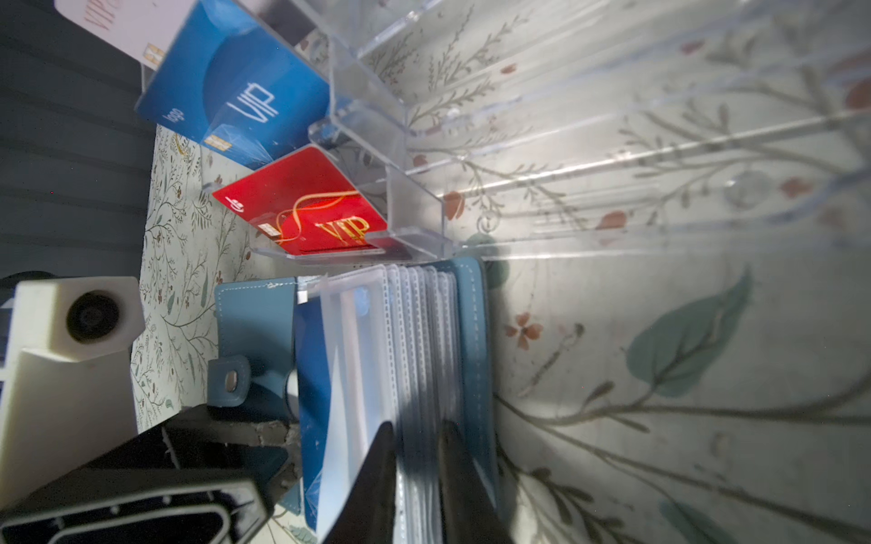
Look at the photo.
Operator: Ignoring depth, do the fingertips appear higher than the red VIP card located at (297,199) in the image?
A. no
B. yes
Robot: A
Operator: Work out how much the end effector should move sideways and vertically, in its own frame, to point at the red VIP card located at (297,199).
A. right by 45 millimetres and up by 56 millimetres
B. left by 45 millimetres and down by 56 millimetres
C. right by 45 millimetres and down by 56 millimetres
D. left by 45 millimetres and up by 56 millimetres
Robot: D
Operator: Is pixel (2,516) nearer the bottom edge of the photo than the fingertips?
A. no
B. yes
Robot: B
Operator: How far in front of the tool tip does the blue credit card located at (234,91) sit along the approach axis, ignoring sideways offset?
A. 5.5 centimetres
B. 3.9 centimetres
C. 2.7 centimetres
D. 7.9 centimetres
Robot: A
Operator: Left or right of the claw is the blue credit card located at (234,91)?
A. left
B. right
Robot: A
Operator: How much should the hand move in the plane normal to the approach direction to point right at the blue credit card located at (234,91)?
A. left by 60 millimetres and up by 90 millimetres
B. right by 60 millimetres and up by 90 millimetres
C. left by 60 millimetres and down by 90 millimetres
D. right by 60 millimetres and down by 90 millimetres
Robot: A
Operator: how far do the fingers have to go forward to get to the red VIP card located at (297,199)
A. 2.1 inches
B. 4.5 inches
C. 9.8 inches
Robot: A
